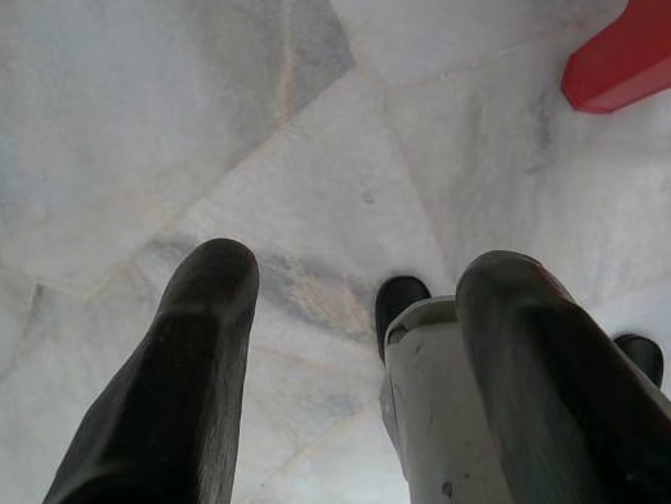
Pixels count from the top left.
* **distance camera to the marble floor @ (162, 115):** 24.6 inches
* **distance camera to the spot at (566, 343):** 2.7 inches
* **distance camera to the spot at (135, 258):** 24.9 inches
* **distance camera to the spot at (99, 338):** 25.1 inches
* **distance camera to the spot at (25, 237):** 25.0 inches
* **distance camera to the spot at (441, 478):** 4.5 inches
